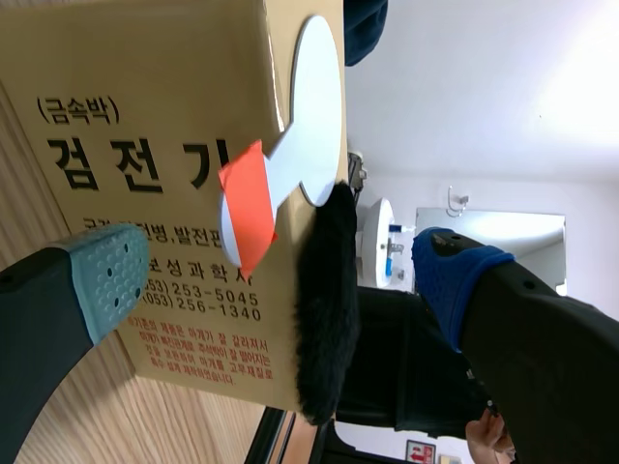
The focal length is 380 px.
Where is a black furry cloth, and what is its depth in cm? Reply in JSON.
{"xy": [327, 308], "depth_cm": 14.3}
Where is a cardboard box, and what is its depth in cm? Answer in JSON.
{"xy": [133, 96], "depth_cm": 11.7}
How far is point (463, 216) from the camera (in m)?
2.441
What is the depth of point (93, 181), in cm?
14.1
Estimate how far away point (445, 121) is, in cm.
179.9
